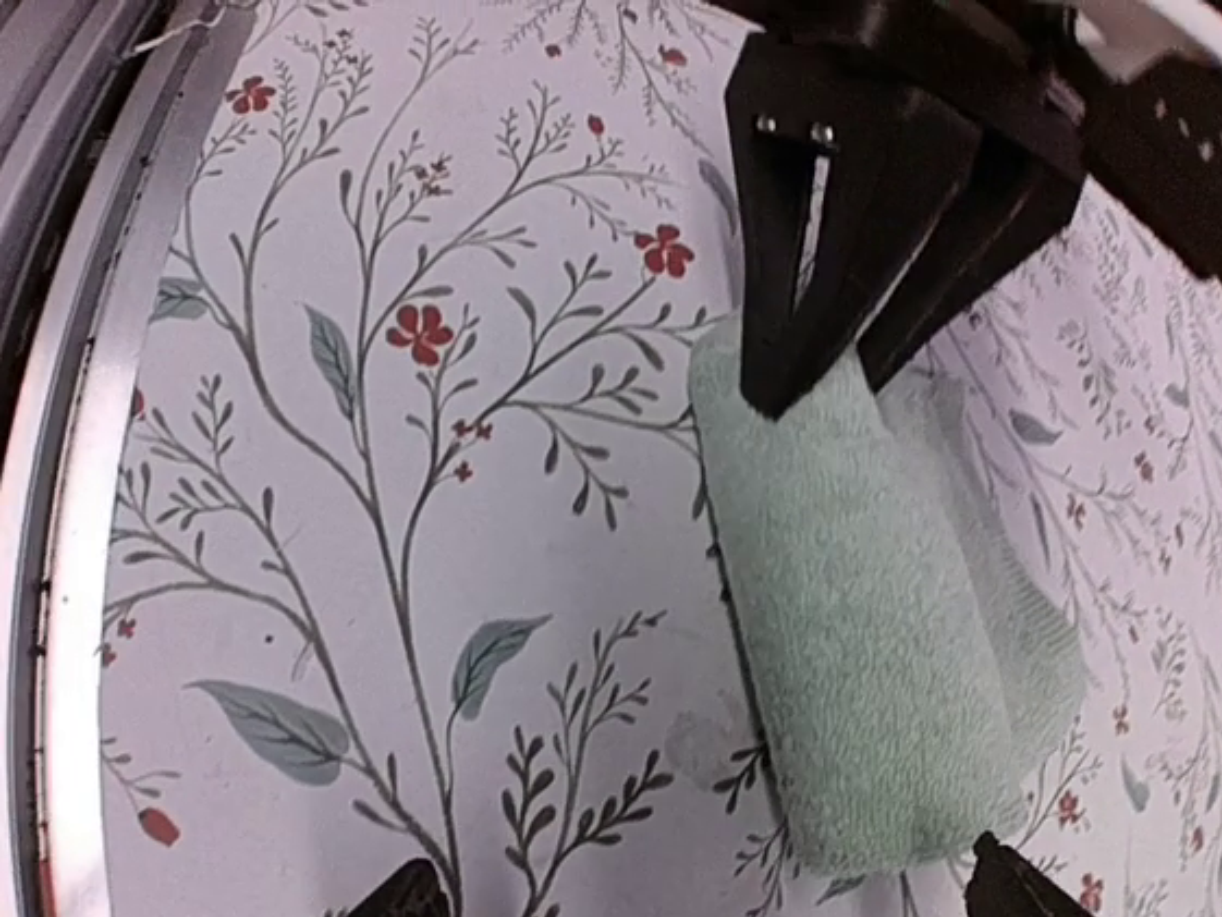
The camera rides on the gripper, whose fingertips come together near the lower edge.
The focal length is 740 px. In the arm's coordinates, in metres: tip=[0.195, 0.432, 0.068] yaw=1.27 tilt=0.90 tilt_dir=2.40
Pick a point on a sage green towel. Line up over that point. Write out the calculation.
Sage green towel: pixel (918, 676)
Where the gripper would land: (575, 857)
Offset right in the image ≈ 0.053 m
Offset up in the image ≈ 0.035 m
Image right, in the arm's axes = (cos(yaw), sin(yaw)) = (cos(1.27), sin(1.27)) = (0.296, 0.955)
Image up, in the arm's axes = (-sin(yaw), cos(yaw)) = (-0.955, 0.296)
Move = offset right × image right + offset up × image up = 0.053 × (0.296, 0.955) + 0.035 × (-0.955, 0.296) = (-0.018, 0.061) m
Goal = tip + move = (0.195, 0.432) + (-0.018, 0.061) = (0.177, 0.493) m
Length of the move = √((-0.018)² + 0.061²) = 0.064 m
Lined up before the move (within 0.02 m)? 0.064 ≥ 0.02, so no
